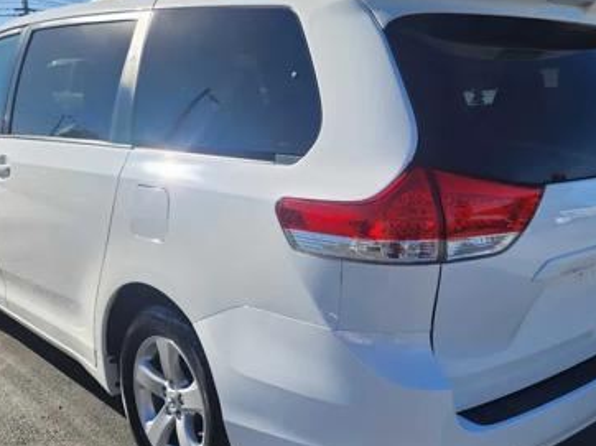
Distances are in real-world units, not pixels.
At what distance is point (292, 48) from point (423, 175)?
68cm

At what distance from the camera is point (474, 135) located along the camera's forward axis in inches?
80.5

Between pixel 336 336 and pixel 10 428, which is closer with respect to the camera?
pixel 336 336

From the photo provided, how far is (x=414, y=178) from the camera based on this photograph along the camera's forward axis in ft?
6.31

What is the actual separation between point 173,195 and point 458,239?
3.43 feet

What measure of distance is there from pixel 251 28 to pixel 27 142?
1.56m

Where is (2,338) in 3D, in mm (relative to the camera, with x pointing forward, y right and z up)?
(4509, -1844, -723)

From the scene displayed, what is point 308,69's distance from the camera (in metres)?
2.23

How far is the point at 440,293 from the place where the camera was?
194cm

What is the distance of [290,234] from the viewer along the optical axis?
2.06 m

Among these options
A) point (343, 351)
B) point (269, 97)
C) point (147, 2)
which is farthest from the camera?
point (147, 2)

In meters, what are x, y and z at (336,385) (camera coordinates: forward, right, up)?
(1.96, 0.11, -0.45)

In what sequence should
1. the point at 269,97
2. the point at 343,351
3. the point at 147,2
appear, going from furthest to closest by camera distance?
1. the point at 147,2
2. the point at 269,97
3. the point at 343,351

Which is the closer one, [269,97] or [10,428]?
[269,97]

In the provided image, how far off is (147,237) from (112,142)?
0.55m

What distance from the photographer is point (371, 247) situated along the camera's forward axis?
192 centimetres

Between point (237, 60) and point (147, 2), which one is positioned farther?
point (147, 2)

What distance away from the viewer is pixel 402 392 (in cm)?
190

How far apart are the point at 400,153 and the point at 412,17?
0.46 metres

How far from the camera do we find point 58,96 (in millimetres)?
3429

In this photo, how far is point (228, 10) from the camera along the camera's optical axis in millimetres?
2603

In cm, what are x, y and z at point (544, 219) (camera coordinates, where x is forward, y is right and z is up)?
(207, 72, 1)

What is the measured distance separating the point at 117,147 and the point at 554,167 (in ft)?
5.48
